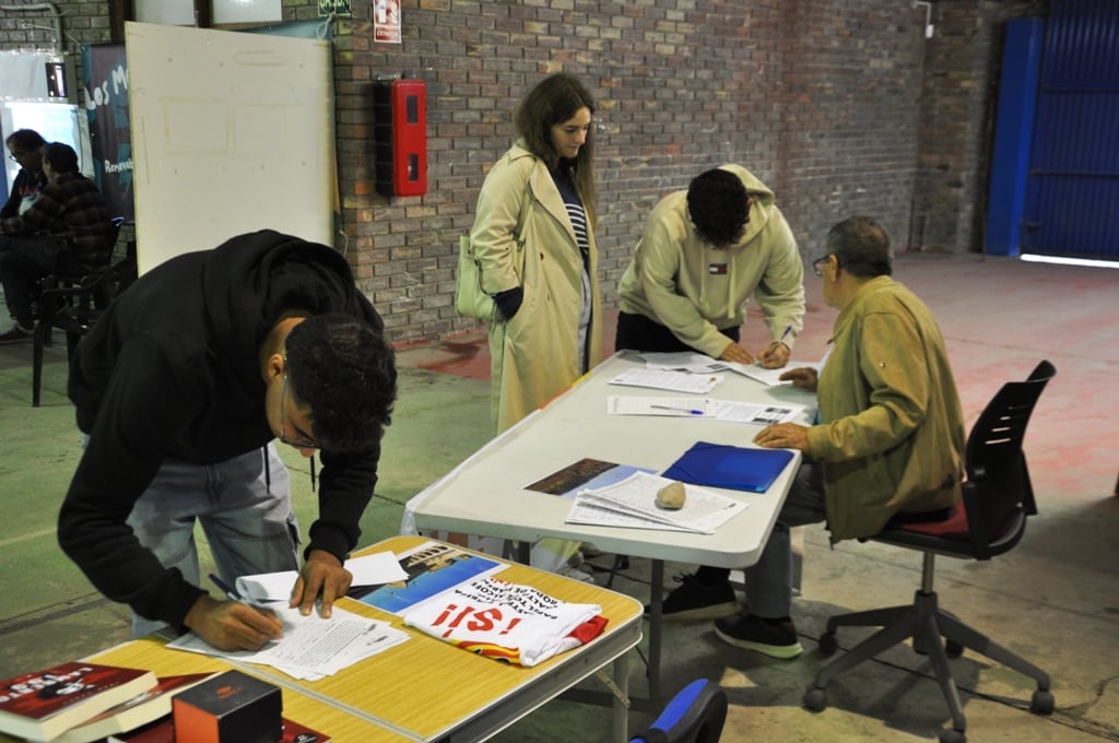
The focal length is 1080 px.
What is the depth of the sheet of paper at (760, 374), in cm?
385.4
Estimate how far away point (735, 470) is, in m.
2.79
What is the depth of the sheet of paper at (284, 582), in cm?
214.8
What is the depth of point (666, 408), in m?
3.40
